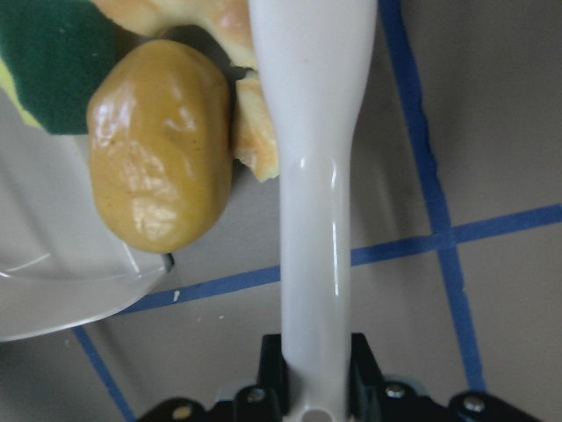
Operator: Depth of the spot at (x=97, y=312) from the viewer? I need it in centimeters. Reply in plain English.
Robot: From where the picture was taken, the spot at (x=97, y=312) is about 22.3 centimeters away.
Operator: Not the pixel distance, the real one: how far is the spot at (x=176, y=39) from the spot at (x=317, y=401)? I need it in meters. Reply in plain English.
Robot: The spot at (x=176, y=39) and the spot at (x=317, y=401) are 0.161 meters apart.
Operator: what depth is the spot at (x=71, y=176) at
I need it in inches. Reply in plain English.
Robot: The spot at (x=71, y=176) has a depth from the camera of 8.9 inches.
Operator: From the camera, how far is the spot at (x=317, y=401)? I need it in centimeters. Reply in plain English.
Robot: Along the camera's viewing axis, the spot at (x=317, y=401) is 13.0 centimeters out.
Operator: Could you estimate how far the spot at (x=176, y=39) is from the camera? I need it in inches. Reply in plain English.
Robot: The camera sees the spot at (x=176, y=39) at a depth of 7.3 inches.
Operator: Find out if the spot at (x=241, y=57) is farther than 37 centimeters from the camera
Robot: No.
